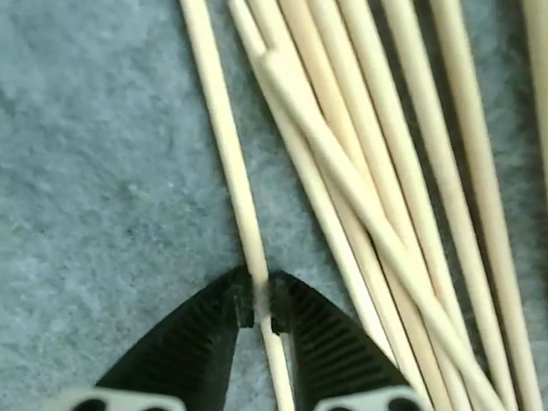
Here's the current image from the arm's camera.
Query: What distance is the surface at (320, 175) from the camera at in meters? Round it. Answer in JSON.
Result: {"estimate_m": 0.10}
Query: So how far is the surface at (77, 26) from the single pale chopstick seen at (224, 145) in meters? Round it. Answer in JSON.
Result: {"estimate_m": 0.04}
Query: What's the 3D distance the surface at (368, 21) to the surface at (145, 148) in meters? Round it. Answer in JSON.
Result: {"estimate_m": 0.06}
